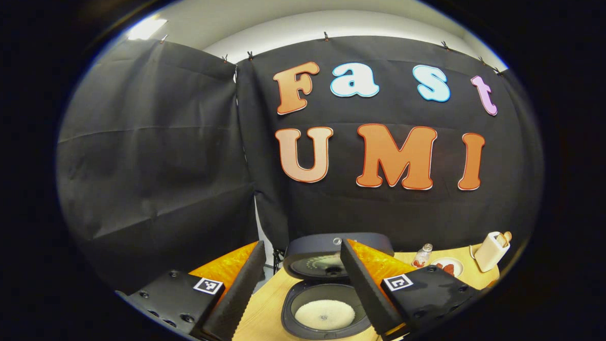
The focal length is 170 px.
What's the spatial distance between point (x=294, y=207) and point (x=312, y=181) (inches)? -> 9.5 inches.
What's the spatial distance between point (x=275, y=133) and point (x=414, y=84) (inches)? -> 31.3 inches.
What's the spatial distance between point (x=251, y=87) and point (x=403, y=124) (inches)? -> 36.7 inches.
